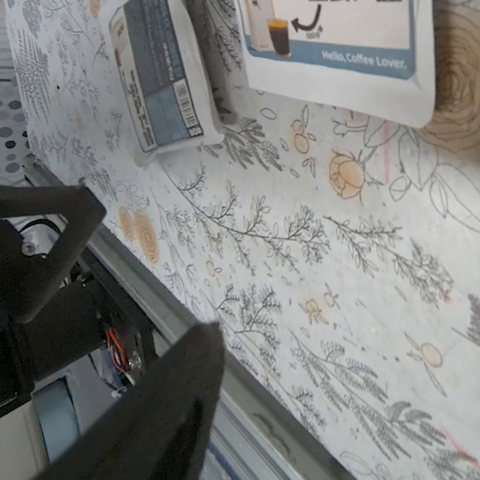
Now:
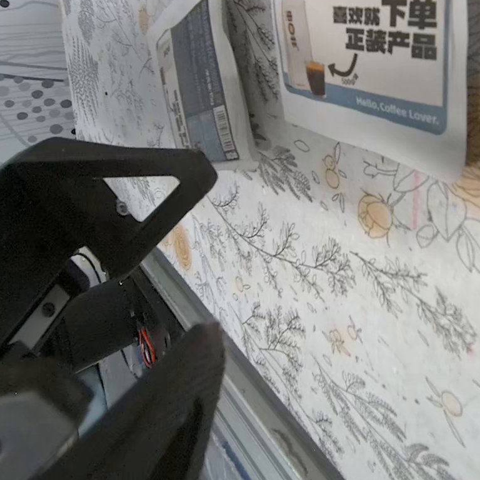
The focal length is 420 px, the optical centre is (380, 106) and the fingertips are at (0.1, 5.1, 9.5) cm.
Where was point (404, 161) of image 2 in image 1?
[374, 113]
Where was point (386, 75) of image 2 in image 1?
[352, 23]
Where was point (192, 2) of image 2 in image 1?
out of view
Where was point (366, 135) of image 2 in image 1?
[334, 91]
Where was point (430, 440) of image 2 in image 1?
[412, 395]
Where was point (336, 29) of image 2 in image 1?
out of view
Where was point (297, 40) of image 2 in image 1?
out of view
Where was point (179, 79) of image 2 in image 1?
[135, 58]
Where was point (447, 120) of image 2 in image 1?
[416, 63]
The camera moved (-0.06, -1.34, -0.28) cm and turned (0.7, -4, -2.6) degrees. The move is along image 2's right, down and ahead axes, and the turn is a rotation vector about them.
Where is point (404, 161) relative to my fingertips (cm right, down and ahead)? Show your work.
Match in image 1: (374, 113)
Lens distortion: small, but non-square pixels can throw off triangulation
Estimated depth: about 13.9 cm
Right of the camera = (x - centre x) * depth / focal length = (404 - 380) * 13.9 / 420 = 0.8 cm
Down from the camera = (y - centre y) * depth / focal length = (161 - 106) * 13.9 / 420 = 1.8 cm
From the fingertips = (right, down, depth) - fingertips = (0.8, 1.8, 13.9) - (0.1, 5.1, 9.5) = (0.7, -3.3, 4.4) cm
If I closed now, would that point be between the fingertips? no
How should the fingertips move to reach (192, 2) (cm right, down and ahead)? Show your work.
Match in image 1: out of view, so can't triangulate
Estimated depth: about 22.2 cm
Right of the camera: about -9.9 cm
Down from the camera: about -5.1 cm
From the fingertips = (right, down, depth) - fingertips = (-9.9, -5.1, 22.2) - (0.1, 5.1, 9.5) = (-10.0, -10.2, 12.7) cm
If I closed now, would that point be between the fingertips? no
